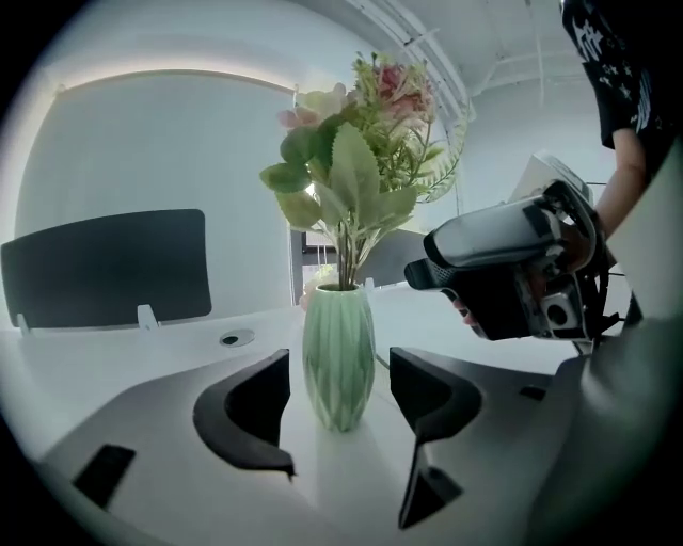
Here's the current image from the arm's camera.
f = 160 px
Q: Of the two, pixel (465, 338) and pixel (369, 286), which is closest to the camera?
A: Pixel (465, 338)
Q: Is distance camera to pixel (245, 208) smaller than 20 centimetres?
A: No
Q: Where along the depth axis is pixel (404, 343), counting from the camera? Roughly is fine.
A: 24 centimetres
